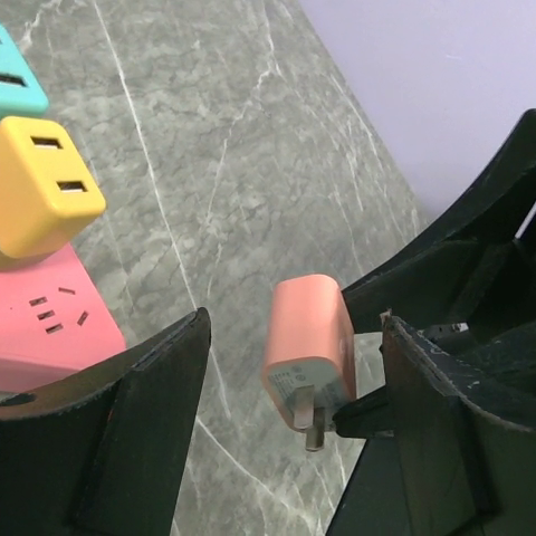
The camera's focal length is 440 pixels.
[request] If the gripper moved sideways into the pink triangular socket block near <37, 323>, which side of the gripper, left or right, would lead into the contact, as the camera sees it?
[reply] left
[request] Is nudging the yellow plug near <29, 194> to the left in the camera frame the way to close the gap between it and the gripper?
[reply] no
